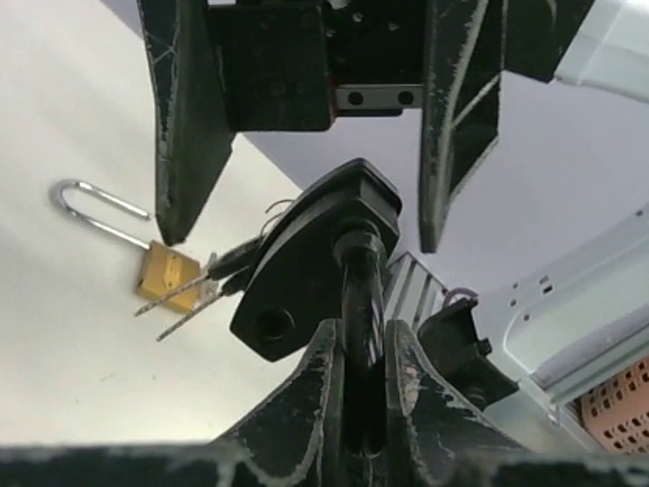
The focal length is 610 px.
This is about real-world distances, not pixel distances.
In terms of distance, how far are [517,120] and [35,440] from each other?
0.584m

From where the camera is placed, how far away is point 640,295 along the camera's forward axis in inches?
16.91

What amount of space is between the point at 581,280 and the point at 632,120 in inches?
12.86

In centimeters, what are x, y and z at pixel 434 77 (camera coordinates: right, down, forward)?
(3.2, -4.8, 17.3)

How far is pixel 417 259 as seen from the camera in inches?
32.96

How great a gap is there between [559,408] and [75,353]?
66.5 centimetres

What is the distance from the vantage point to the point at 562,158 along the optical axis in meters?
0.712

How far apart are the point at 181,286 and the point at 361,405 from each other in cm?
40.7

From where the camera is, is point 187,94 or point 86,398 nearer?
point 187,94

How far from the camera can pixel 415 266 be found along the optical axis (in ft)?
2.715

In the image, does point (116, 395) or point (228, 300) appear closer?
point (116, 395)

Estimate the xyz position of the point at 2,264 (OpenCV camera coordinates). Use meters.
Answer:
(-0.215, 0.014, 0.424)

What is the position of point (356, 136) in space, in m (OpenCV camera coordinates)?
(0.041, -0.134, 0.768)

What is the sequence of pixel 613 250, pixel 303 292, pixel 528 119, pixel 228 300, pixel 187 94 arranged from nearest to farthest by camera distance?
pixel 303 292, pixel 187 94, pixel 613 250, pixel 228 300, pixel 528 119

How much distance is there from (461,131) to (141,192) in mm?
409

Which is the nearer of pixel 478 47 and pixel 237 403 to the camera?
pixel 478 47

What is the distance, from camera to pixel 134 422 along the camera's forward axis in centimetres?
41.2

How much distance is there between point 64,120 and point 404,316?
417 millimetres

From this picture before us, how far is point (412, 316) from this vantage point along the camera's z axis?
740 mm

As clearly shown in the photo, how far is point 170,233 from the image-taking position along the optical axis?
7.31 inches

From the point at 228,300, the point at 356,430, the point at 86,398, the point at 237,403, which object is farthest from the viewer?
the point at 228,300

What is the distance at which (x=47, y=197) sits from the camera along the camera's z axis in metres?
0.485

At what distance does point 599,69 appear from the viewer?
0.302 m
